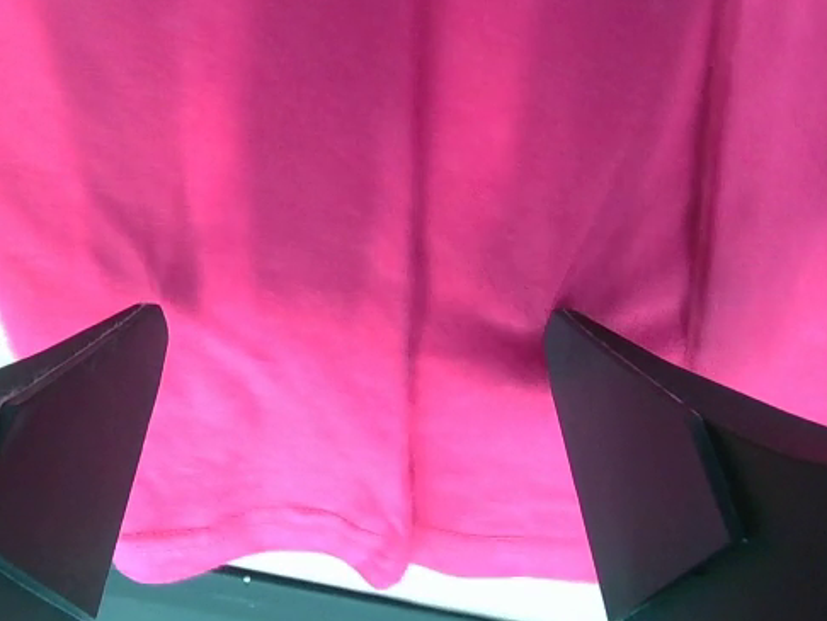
How far should you strafe to line up with the red t-shirt at [378, 143], in millimeters?

6 mm right.

How far does the hand need to go straight ahead to be even with the red t-shirt at [378, 143], in millimeters?

14 mm.

